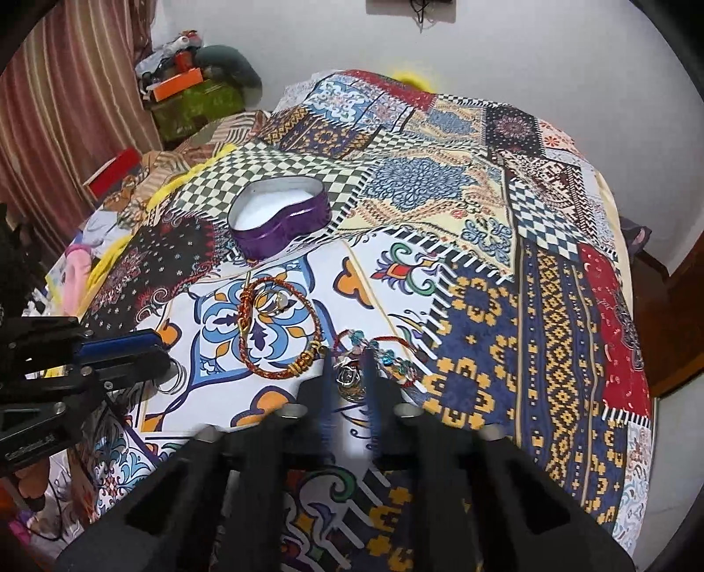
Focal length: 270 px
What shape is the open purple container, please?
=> Heart-shaped.
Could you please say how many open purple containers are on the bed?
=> Just one.
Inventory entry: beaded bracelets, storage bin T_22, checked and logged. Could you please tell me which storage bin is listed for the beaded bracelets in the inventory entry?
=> The storage bin listed is T_22.
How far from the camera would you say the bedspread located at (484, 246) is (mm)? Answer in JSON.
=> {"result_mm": 201}
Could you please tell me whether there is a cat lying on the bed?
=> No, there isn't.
